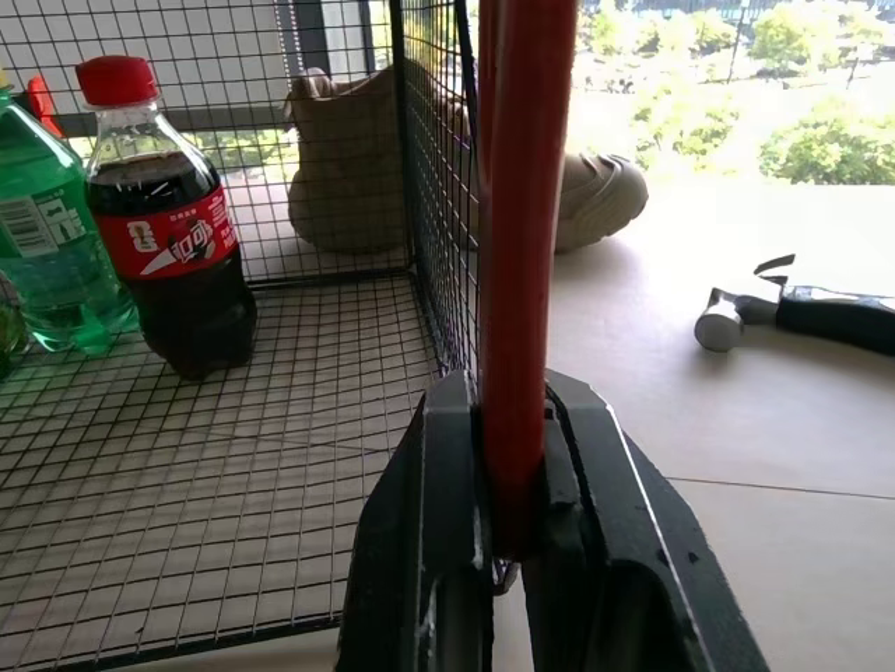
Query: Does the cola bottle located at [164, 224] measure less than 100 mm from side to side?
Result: yep
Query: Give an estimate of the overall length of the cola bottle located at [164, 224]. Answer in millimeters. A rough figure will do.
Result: 158
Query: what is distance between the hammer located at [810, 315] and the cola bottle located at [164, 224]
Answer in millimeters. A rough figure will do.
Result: 354
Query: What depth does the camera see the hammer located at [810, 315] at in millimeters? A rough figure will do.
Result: 321
